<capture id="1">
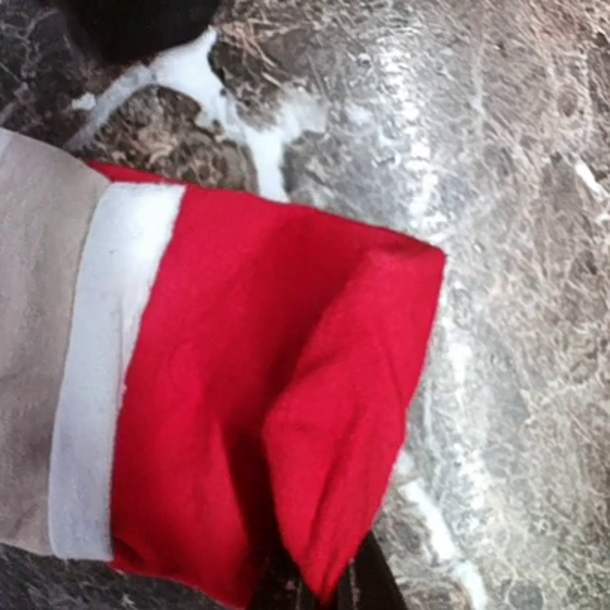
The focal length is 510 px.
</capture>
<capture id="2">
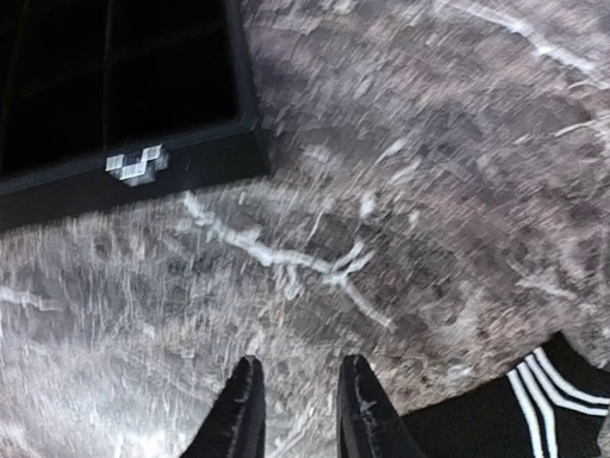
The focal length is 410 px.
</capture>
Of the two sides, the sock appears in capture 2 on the right.
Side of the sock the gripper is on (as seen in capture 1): right
